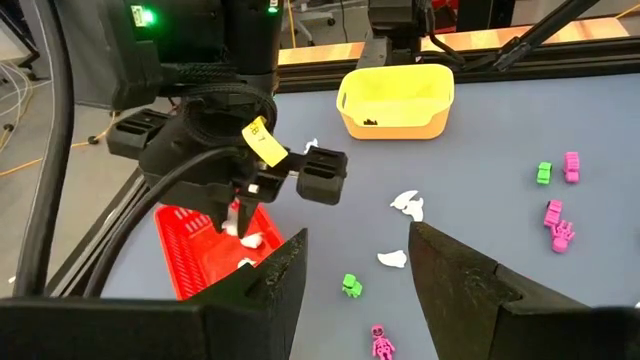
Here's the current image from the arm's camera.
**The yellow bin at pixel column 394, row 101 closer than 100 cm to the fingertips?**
Yes

